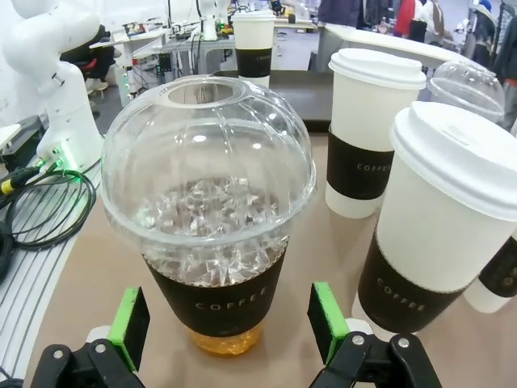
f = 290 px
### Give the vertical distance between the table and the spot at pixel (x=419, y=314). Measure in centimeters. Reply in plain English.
Relative to the table, the height of the spot at pixel (x=419, y=314) is 6.5 cm.

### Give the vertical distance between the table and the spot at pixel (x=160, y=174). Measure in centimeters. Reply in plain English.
The spot at pixel (x=160, y=174) is 16.3 cm above the table.

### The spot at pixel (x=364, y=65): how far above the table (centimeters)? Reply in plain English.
Measured up from the table, the spot at pixel (x=364, y=65) is at 16.3 cm.

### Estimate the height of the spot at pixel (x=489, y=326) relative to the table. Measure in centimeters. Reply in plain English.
The spot at pixel (x=489, y=326) is 0.0 cm above the table.

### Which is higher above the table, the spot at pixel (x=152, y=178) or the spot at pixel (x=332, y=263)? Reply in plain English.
Of the spot at pixel (x=152, y=178) and the spot at pixel (x=332, y=263), the spot at pixel (x=152, y=178) is higher.

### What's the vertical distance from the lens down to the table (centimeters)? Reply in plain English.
The lens's height over the table is 21.3 cm.

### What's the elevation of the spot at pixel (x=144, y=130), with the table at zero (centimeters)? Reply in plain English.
Relative to the table, the height of the spot at pixel (x=144, y=130) is 17.3 cm.

